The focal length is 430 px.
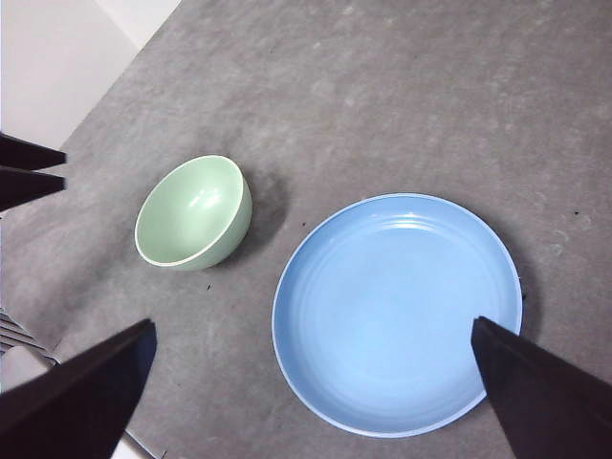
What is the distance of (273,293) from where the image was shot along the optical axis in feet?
1.361

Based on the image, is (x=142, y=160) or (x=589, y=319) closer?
(x=589, y=319)

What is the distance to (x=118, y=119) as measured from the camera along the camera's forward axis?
0.717 meters

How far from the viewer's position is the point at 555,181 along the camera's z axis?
1.167ft

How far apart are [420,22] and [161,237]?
1.304 feet

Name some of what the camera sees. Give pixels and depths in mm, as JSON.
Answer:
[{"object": "bowl", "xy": [192, 213], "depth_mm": 505}, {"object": "plate", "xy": [397, 310], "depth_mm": 352}]

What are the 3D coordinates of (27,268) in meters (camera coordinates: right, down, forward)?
(-0.402, 0.056, 0.608)

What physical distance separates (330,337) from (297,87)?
0.341 m

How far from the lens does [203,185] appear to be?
0.501 metres

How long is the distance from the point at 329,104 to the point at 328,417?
1.150ft

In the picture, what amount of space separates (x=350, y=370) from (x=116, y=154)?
0.514 meters

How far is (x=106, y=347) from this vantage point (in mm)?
103

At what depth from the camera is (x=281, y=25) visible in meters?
0.652

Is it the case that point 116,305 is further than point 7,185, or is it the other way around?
point 116,305

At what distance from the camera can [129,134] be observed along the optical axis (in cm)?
67.6

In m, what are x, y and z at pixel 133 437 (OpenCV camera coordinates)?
(-0.166, 0.193, 0.400)

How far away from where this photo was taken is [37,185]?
298 mm

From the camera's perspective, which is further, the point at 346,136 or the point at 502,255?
the point at 346,136
